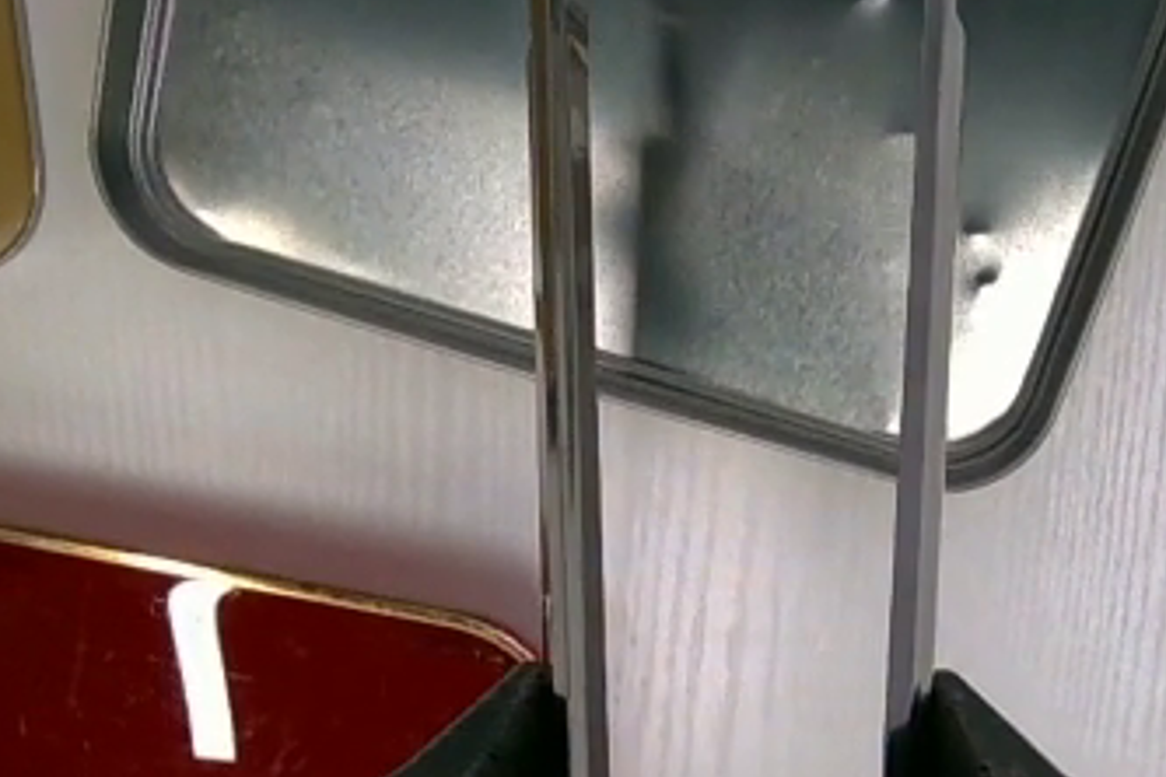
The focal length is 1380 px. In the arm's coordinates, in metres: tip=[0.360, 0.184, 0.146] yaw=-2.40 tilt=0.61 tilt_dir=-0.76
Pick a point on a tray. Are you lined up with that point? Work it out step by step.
Tray: at (309, 120)
Where the gripper would land if lowered vertically: (778, 457)
Error right in the image: about -0.088 m
Error up in the image: about 0.064 m
Image right, in the arm's axes = (cos(yaw), sin(yaw)) = (cos(-2.40), sin(-2.40)) = (-0.737, -0.675)
Image up, in the arm's axes = (-sin(yaw), cos(yaw)) = (0.675, -0.737)
Move = error right * image right + error up * image up = -0.088 * (-0.737, -0.675) + 0.064 * (0.675, -0.737) = (0.108, 0.012) m
Goal = tip + move = (0.360, 0.184) + (0.108, 0.012) = (0.468, 0.196) m
Length of the move = sqrt(0.108^2 + 0.012^2) = 0.109 m
Lined up (within 0.02 m)? 0.109 >= 0.02, so no
